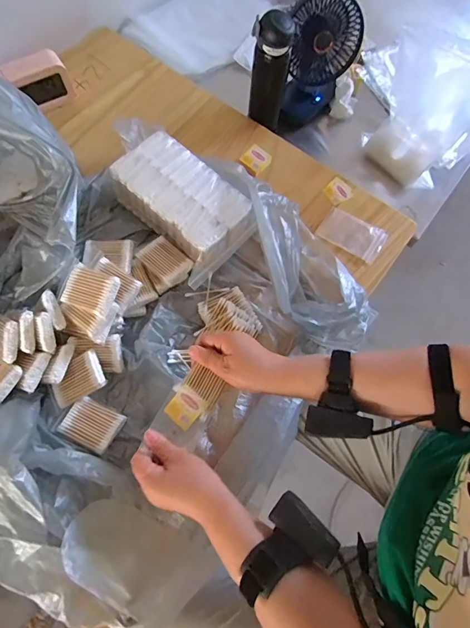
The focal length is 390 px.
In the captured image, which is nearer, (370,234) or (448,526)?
(448,526)

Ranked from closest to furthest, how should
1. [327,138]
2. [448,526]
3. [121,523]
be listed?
[448,526] → [121,523] → [327,138]

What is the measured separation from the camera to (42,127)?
588 millimetres

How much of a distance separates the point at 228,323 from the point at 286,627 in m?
0.36

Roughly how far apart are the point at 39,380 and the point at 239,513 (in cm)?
31.7

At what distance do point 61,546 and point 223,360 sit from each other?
0.28 m

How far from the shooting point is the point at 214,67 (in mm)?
884

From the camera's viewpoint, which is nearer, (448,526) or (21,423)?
(448,526)

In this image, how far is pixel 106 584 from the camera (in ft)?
1.41

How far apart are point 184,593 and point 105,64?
92.7 centimetres

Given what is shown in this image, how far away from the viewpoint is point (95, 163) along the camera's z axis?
0.76 metres

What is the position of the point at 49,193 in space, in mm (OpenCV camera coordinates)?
(-281, -182, 592)

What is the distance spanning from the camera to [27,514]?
45.2 cm

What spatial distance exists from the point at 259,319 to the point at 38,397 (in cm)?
34.1

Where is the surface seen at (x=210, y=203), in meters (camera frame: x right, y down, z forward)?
(-0.037, -0.168, 0.598)

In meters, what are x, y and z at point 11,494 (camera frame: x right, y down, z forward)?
(-0.256, 0.206, 0.448)

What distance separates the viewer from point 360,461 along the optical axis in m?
0.59

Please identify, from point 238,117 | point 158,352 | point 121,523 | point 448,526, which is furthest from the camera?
point 238,117

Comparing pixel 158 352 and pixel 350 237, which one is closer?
pixel 158 352

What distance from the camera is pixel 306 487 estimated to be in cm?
100.4

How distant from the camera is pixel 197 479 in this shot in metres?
0.42

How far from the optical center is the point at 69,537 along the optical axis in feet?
1.46

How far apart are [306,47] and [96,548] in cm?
86.7
